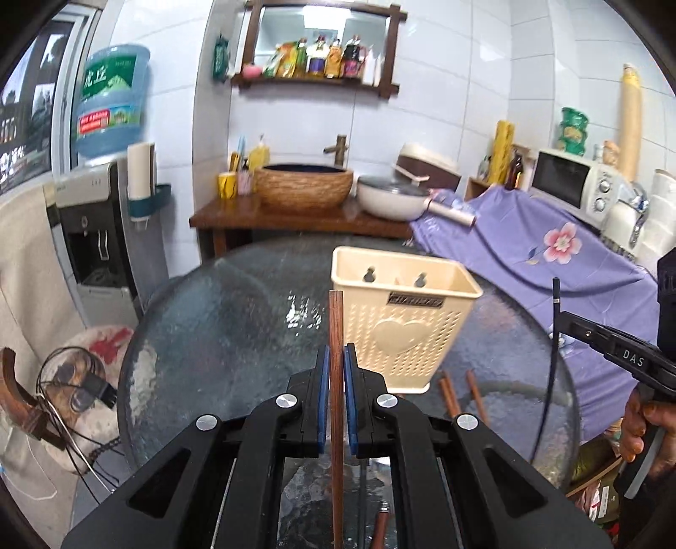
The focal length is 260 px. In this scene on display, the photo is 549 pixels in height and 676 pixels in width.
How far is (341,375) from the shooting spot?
0.111 m

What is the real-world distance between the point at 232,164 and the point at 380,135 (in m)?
0.725

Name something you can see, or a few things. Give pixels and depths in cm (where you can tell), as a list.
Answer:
- cream perforated utensil basket [402, 325]: 23.8 cm
- round glass table [220, 338]
- water dispenser [97, 237]
- wooden counter [296, 220]: 83.7 cm
- purple flowered cloth [549, 254]: 68.3 cm
- brown wooden chopstick [336, 321]: 12.2 cm

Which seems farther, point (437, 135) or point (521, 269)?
point (437, 135)

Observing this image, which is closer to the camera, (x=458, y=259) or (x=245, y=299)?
(x=245, y=299)

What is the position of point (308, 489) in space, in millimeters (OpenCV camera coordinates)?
(-28, 195, 189)

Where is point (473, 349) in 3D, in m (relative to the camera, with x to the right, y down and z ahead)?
(0.226, 0.109, 0.380)

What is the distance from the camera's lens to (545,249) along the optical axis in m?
0.708

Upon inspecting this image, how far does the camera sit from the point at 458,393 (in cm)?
30.3

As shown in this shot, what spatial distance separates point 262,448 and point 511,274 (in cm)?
92.5

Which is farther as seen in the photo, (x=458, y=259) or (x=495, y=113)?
(x=495, y=113)

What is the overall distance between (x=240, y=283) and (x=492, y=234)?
0.864 metres

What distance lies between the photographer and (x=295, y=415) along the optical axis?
7.5cm

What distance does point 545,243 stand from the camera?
71.7cm

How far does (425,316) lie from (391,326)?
0.111ft

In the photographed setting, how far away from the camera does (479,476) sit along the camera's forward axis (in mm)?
43

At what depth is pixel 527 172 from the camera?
891 mm

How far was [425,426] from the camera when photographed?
0.065 metres
